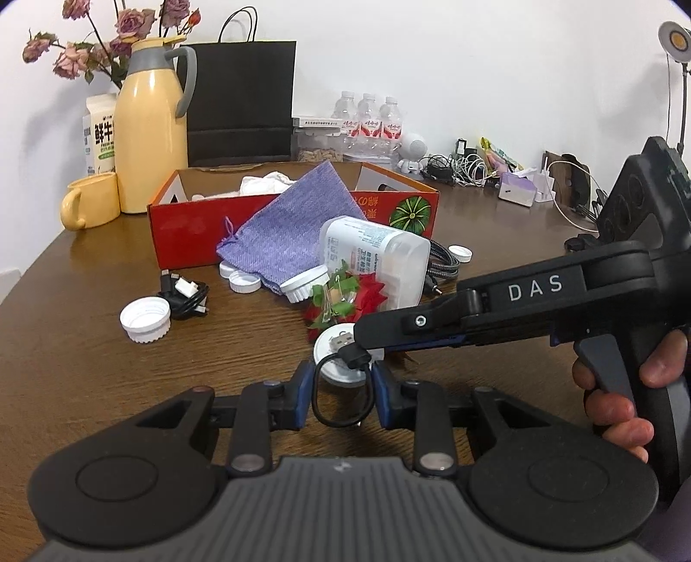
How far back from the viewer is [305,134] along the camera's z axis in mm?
629

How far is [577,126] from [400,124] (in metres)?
1.048

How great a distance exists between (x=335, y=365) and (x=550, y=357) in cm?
19.1

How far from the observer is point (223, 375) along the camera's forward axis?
18.9 cm

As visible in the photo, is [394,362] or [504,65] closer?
[394,362]

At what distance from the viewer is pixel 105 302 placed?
0.792ft

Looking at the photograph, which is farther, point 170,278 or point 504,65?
point 504,65

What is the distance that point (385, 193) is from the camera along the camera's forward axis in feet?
1.127

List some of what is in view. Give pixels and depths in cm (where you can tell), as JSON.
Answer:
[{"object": "white round disc", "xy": [328, 345], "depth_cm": 17.4}, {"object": "short black USB cable", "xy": [343, 385]}, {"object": "yellow jug", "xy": [149, 147], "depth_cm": 41.9}, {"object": "red cardboard box", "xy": [186, 229], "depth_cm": 28.2}, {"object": "red flower", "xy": [367, 294], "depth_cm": 21.6}, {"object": "mug", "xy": [91, 205], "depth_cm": 39.3}]

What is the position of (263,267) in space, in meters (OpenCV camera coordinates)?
(-0.073, -0.020, 0.287)

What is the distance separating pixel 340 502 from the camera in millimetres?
48

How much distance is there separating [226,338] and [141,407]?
0.082 metres

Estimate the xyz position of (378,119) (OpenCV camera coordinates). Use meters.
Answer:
(0.092, -0.446, 0.765)

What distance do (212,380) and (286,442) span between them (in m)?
0.065

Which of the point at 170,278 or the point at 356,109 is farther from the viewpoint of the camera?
the point at 356,109

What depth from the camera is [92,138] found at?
41.3cm

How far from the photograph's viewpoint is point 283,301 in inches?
10.52

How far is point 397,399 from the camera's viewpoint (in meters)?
0.103
